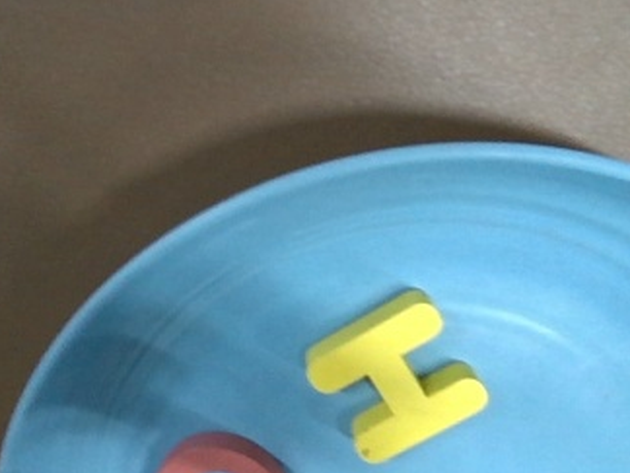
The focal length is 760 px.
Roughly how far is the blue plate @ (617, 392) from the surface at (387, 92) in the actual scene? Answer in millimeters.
84 mm
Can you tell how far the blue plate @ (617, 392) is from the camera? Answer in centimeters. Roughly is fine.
17 cm
